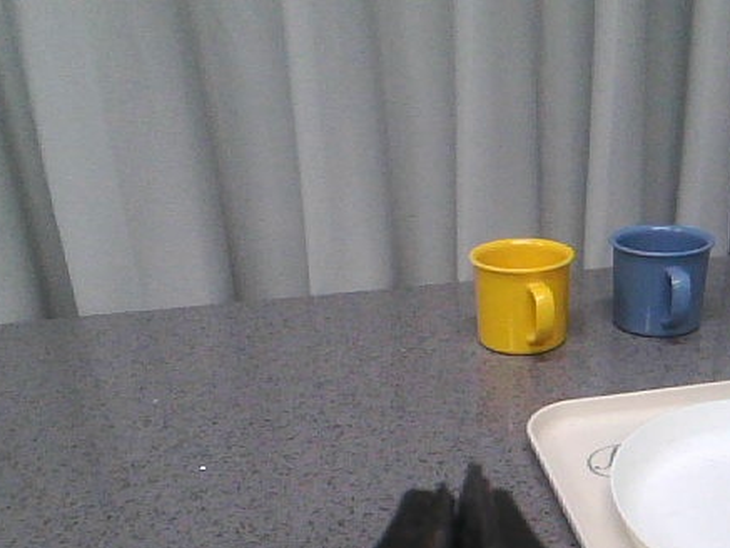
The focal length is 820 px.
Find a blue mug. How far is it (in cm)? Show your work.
Location: (657, 261)
Edges: (613, 281), (704, 281)
Apparent size = 704 − 613 = 91 px
Physical size ≈ 6.5 cm
Depth = focal length × physical size / apparent size = 820 × 6.5 / 91 = 58.6 cm
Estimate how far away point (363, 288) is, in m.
0.741
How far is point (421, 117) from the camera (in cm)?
70.7
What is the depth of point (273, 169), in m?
0.704
